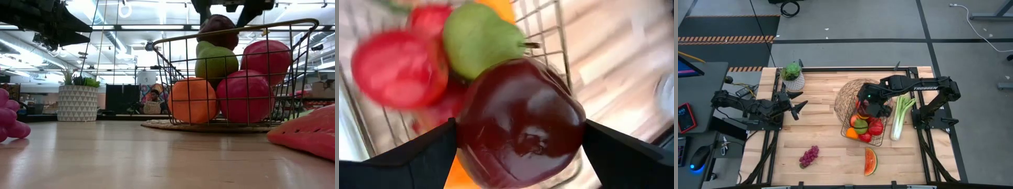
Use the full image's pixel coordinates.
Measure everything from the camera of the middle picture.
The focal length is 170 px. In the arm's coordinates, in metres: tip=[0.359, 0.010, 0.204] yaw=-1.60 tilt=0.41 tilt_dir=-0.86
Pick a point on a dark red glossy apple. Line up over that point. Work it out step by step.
Dark red glossy apple: at (519, 128)
Where the gripper would land: (522, 123)
Error right in the picture: about -0.013 m
Error up in the picture: about 0.006 m, after correcting for the viewing angle (in raw pixels, the point is below the landing spot)
Picture right, in the arm's axes = (cos(yaw), sin(yaw)) = (cos(-1.60), sin(-1.60)) = (-0.029, -1.000)
Picture up, in the arm's axes = (-sin(yaw), cos(yaw)) = (1.000, -0.029)
Move = error right * picture right + error up * picture up = -0.013 * (-0.029, -1.000) + 0.006 * (1.000, -0.029) = (0.006, 0.013) m
Target = tip + move = (0.359, 0.010) + (0.006, 0.013) = (0.365, 0.023) m
Distance to move = sqrt(0.006^2 + 0.013^2) = 0.014 m
Lined up to begin with (within 0.02 m)? 0.014 < 0.02, so yes
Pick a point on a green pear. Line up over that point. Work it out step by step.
Green pear: at (478, 39)
Where the gripper would land: (522, 123)
Error right in the picture: about -0.018 m
Error up in the picture: about 0.067 m
Picture right, in the arm's axes = (cos(yaw), sin(yaw)) = (cos(-1.60), sin(-1.60)) = (-0.029, -1.000)
Picture up, in the arm's axes = (-sin(yaw), cos(yaw)) = (1.000, -0.029)
Move = error right * picture right + error up * picture up = -0.018 * (-0.029, -1.000) + 0.067 * (1.000, -0.029) = (0.068, 0.016) m
Target = tip + move = (0.359, 0.010) + (0.068, 0.016) = (0.427, 0.026) m
Distance to move = sqrt(0.068^2 + 0.016^2) = 0.070 m
Lined up to begin with (within 0.02 m)? 0.070 >= 0.02, so no
